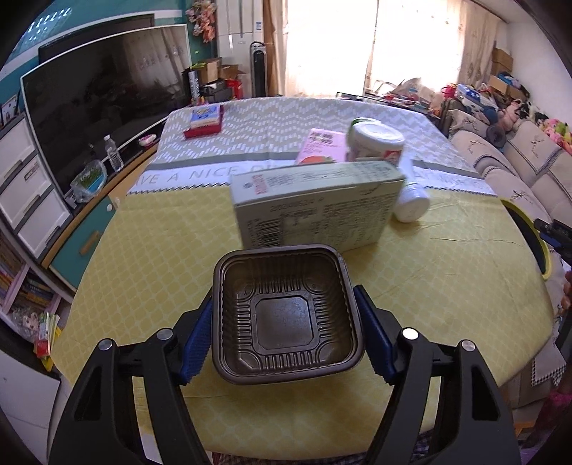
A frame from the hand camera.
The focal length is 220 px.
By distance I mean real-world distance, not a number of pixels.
**Question:** Any idea how far point (x=131, y=331) is from point (x=438, y=77)?
**Answer:** 322.8 centimeters

**Question:** Point to the pink packet, then give the depth in cm.
**Answer:** (x=322, y=147), 20.1 centimeters

**Question:** Where in the image can you see a yellow tablecloth?
**Answer:** (x=143, y=250)

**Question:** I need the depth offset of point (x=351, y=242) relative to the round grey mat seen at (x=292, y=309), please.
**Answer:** round grey mat not found

**Question:** Where in the image do you see the pale green carton, and how far from the camera (in cm)?
**Answer:** (x=315, y=204), 10.8 centimeters

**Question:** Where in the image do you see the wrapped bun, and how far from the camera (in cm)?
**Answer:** no wrapped bun in this image

